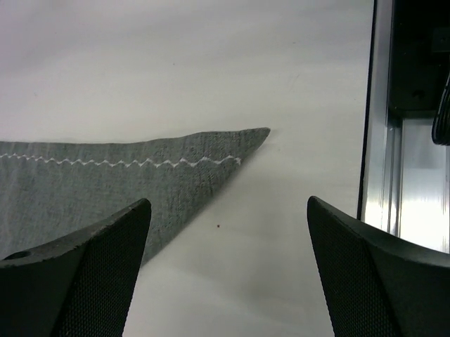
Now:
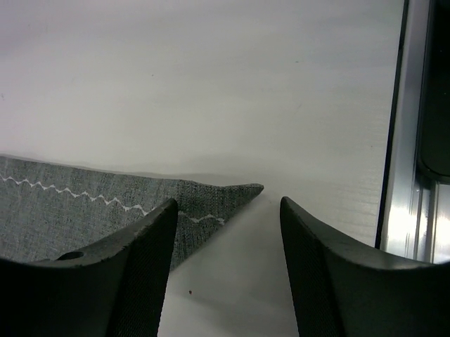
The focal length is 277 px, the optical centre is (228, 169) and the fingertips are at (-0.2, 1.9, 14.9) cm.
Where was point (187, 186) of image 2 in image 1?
[209, 135]
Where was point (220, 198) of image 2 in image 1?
[237, 140]
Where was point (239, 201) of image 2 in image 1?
[251, 143]
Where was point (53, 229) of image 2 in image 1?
[94, 195]
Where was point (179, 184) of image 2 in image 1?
[202, 135]
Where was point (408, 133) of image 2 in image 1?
[381, 87]
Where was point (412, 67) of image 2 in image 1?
[382, 38]
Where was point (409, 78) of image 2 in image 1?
[380, 47]
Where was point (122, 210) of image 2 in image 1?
[154, 167]
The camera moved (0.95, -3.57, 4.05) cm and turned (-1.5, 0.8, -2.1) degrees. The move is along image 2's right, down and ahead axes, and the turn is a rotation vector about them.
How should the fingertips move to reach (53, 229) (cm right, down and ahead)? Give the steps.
In image 1: (94, 195)
Lens distortion: small
Corrected for the turn = (94, 195) rotated by (1.5, -0.8, 2.1) degrees = (89, 183)
Parallax in y = 183 - 229 = -46 px
Pixels from centre = 183 - 169 = 14 px
Depth = (focal length × move down - pixels from centre × move ahead) / parallax = (277 × (-3.57) - 14 × 4.05) / (-46) = (-988.89 - 56.7) / (-46) = -1045.59 / (-46) = 22.7 cm
Right of the camera ≈ -14.6 cm
Down from the camera ≈ 5.0 cm
Offset = (right, down, depth) - fingertips = (-14.6, 5.0, 22.7) - (-0.2, 1.9, 14.9) = (-14.4, 3.1, 7.8) cm
Between the fingers? no
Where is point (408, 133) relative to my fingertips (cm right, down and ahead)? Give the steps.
In image 1: (381, 87)
Lens distortion: small
Corrected for the turn = (381, 87) rotated by (1.5, -0.8, 2.1) degrees = (380, 85)
Parallax in y = 85 - 133 = -48 px
Pixels from centre = 85 - 169 = -84 px
Depth = (focal length × move down - pixels from centre × move ahead) / parallax = (277 × (-3.57) - (-84) × 4.05) / (-48) = (-988.89 - (-340.2)) / (-48) = -648.69 / (-48) = 13.5 cm
Right of the camera = (x - centre x) × depth / focal length = (408 - 228) × 13.5 / 277 = 8.8 cm
Down from the camera = (y - centre y) × depth / focal length = (133 - 169) × 13.5 / 277 = -1.8 cm
Offset = (right, down, depth) - fingertips = (8.8, -1.8, 13.5) - (-0.2, 1.9, 14.9) = (9.0, -3.7, -1.4) cm
Between the fingers? no
